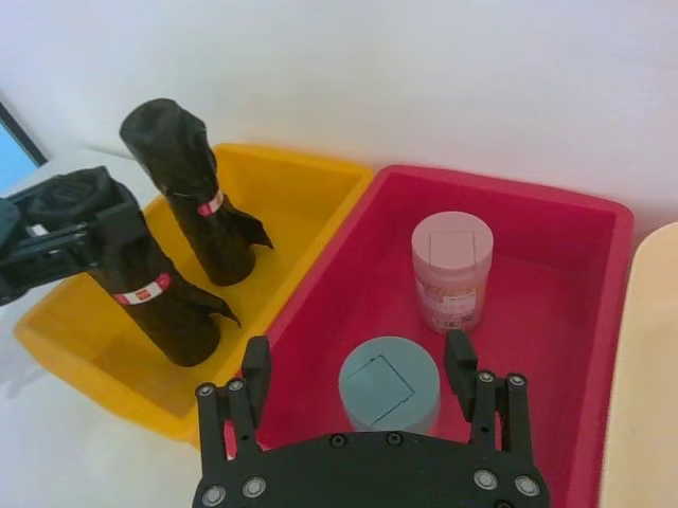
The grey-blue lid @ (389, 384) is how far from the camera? The depth is 0.200 metres.
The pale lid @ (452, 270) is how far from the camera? The depth is 0.246 metres.
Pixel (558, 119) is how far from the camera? The depth is 0.269 metres.
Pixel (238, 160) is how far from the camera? The depth is 0.410 metres.
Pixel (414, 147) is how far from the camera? The depth is 0.338 metres.
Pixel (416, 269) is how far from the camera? The depth is 0.269 metres.
